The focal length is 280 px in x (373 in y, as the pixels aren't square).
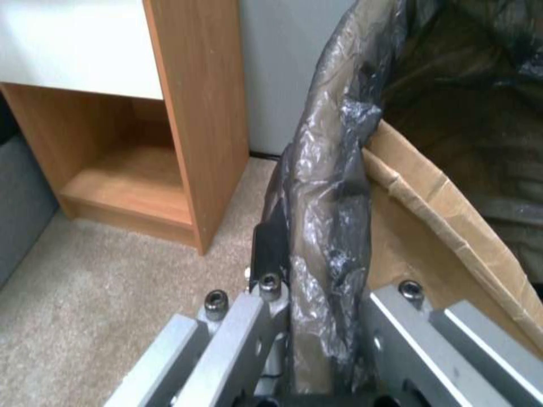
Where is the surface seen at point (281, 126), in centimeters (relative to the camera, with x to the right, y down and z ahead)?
(2.3, -13.9, 64.6)

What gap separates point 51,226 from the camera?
60.4cm

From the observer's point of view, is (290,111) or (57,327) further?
(290,111)

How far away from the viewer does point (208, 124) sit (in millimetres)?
506

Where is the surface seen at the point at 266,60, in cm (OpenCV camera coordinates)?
(-1.0, -23.0, 58.5)

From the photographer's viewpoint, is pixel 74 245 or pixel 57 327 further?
pixel 74 245

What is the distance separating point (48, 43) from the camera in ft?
1.28

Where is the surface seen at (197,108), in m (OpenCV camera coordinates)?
(-0.122, -0.121, 0.458)

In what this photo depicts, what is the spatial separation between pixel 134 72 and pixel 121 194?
25.9cm

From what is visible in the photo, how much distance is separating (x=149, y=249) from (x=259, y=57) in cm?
37.6

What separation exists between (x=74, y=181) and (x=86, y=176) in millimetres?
24

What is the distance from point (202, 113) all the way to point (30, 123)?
340 mm

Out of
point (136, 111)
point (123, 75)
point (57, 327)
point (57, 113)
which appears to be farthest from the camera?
point (136, 111)

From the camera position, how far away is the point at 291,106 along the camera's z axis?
0.62m

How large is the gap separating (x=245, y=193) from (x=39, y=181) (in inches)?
17.46

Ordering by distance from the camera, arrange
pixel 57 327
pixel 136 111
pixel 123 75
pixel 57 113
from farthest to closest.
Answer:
pixel 136 111, pixel 57 113, pixel 57 327, pixel 123 75

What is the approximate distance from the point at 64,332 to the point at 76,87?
0.30 metres

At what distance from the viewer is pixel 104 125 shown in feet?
2.14

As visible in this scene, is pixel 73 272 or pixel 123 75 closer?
pixel 123 75

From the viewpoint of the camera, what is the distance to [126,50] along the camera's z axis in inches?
14.14

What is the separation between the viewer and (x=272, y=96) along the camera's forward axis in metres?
0.62

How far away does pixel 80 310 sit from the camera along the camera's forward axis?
0.49 meters

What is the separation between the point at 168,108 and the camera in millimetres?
390
